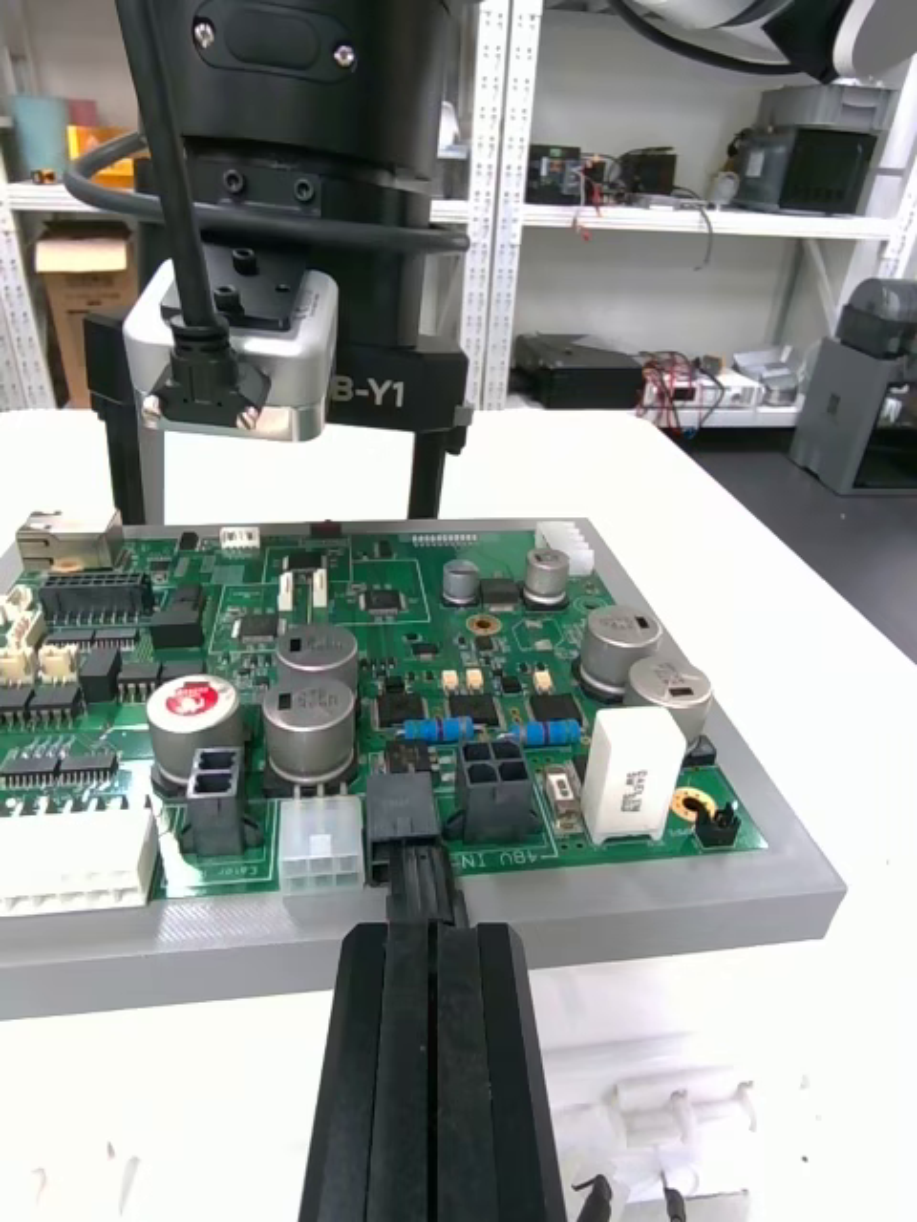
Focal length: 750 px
Which direction should a lid resting on the white socket seen at (x=319, y=841) be shifted in the image to cover the black multi-pin socket seen at (x=493, y=783) instead, left or right? Format: JSON
Answer: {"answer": "right"}
If a vertical line is drawn on the image halfway between the black multi-pin socket seen at (x=493, y=783) and the white socket seen at (x=319, y=841), is the black multi-pin socket seen at (x=493, y=783) to its right or left? Format: JSON
Answer: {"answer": "right"}
